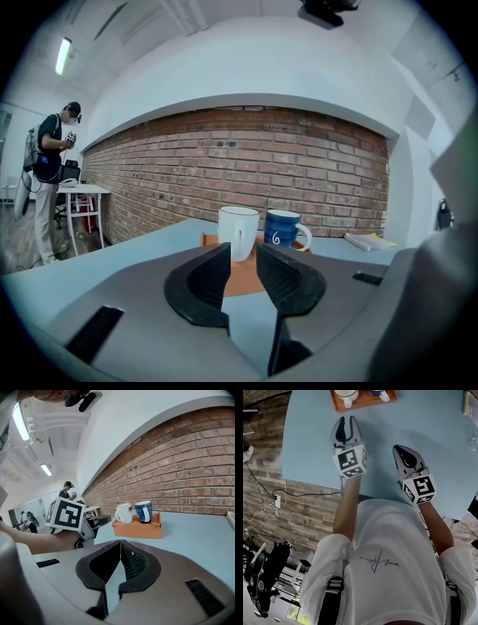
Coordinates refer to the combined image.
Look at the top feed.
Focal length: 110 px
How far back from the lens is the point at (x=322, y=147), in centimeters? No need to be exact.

50 centimeters from the camera.

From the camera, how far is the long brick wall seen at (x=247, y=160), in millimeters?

Roughly 570 millimeters from the viewpoint.

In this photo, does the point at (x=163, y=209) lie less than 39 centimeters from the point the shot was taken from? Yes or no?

No.

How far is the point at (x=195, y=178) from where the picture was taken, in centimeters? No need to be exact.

Depth: 62 centimeters.

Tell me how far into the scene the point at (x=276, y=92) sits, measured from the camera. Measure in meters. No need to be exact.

Roughly 0.41 meters from the viewpoint.

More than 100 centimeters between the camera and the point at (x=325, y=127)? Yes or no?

No.

